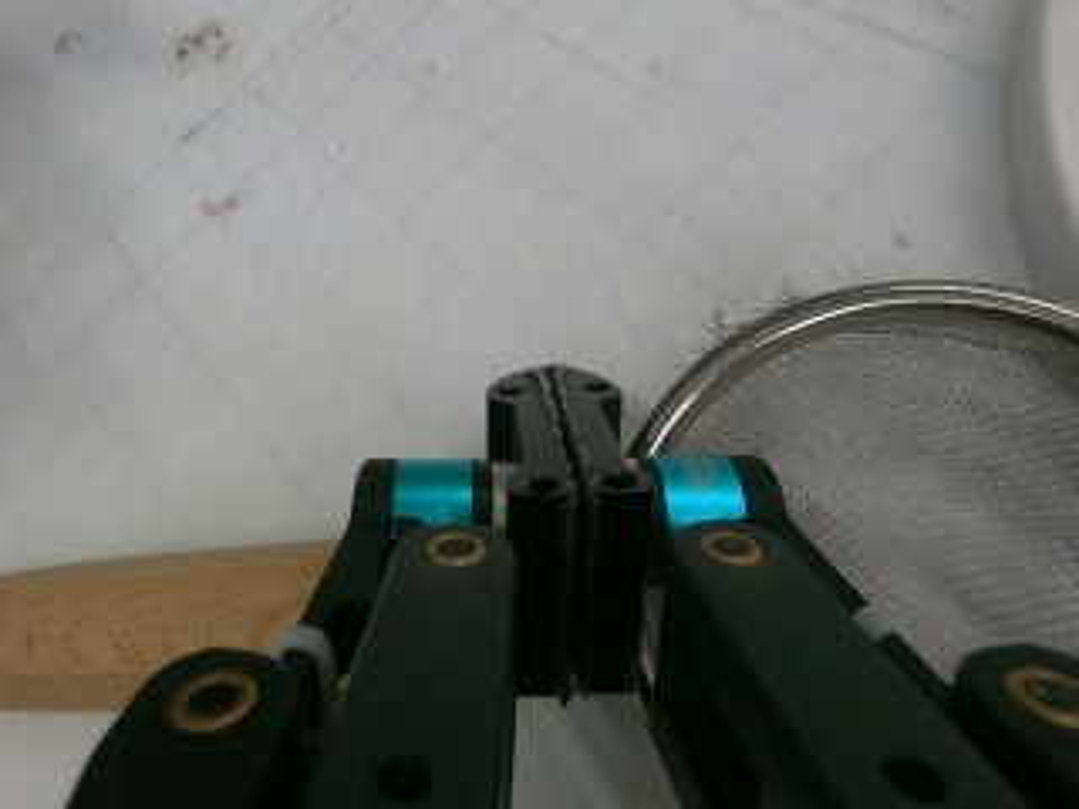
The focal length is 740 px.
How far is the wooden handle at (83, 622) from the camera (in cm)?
10.8
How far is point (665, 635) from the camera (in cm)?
7.1
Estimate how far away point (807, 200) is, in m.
0.12
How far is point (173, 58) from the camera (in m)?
0.19
